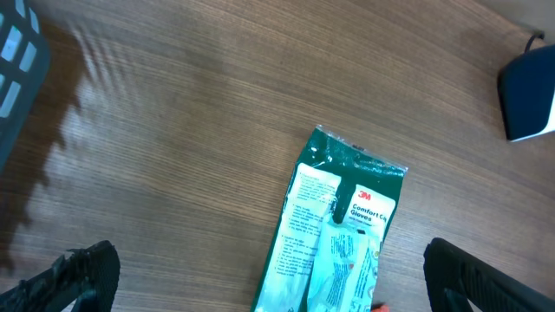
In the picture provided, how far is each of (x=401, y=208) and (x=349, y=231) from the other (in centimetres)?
10.4

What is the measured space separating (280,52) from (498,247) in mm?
395

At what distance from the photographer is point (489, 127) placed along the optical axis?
1.299 feet

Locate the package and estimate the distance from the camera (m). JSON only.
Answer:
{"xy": [342, 226], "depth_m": 0.294}

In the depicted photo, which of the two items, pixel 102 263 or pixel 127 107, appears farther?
pixel 127 107

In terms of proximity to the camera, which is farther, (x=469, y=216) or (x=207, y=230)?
(x=469, y=216)

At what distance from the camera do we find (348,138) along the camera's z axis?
1.090 ft

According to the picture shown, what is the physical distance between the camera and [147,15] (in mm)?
279

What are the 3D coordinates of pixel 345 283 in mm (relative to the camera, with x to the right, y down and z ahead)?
(65, 124, 273)

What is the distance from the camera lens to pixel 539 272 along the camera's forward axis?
40.5cm

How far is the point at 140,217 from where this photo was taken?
267mm

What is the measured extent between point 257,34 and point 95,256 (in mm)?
284

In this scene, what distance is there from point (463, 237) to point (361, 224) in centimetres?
16.7

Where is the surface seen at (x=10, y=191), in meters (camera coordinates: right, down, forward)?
(-0.231, 0.029, 0.240)

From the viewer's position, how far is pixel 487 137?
1.293ft

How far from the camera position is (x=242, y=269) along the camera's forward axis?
0.290 meters

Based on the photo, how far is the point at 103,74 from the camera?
0.265 m

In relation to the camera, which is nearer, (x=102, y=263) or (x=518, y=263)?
(x=102, y=263)
